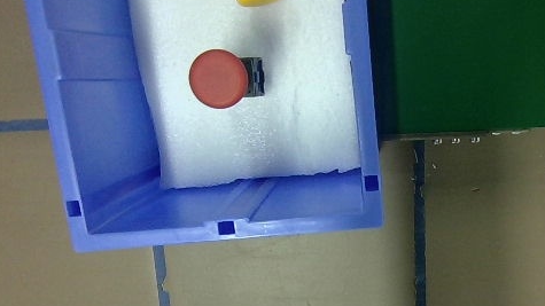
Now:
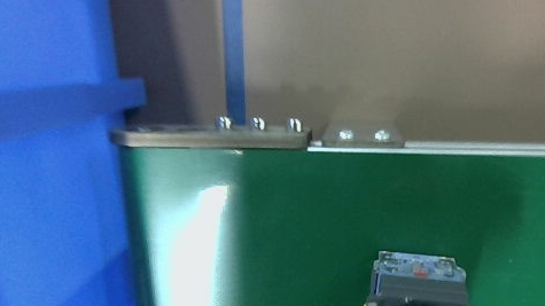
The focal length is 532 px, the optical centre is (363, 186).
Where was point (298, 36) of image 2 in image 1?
out of view
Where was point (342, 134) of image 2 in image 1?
out of view
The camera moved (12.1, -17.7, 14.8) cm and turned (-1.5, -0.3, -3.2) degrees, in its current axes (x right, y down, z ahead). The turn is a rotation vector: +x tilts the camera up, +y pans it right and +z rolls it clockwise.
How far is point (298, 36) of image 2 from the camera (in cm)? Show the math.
In image 1: out of view, so can't triangulate
Estimated depth ≈ 26.9 cm
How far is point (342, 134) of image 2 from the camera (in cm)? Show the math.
In image 1: out of view, so can't triangulate
Estimated depth ≈ 21.9 cm
